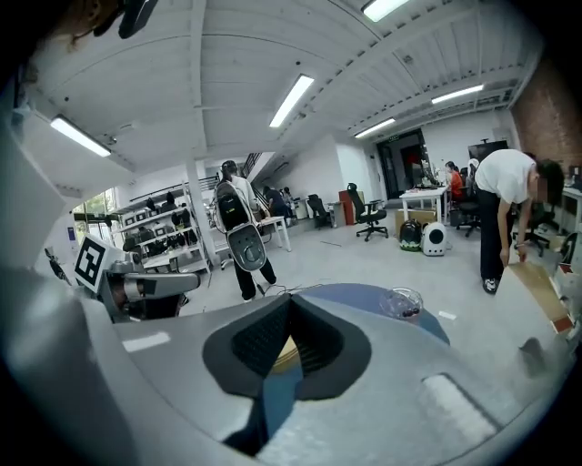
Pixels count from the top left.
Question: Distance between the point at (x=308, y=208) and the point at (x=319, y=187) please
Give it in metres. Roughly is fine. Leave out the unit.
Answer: 0.79

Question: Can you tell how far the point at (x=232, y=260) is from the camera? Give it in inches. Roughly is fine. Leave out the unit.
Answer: 108

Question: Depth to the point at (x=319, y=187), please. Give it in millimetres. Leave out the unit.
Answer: 4332

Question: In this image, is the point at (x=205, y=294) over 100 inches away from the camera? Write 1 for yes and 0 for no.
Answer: 0

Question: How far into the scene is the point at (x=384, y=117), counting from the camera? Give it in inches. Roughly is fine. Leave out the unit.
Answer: 100

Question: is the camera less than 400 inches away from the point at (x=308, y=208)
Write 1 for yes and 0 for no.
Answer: 1

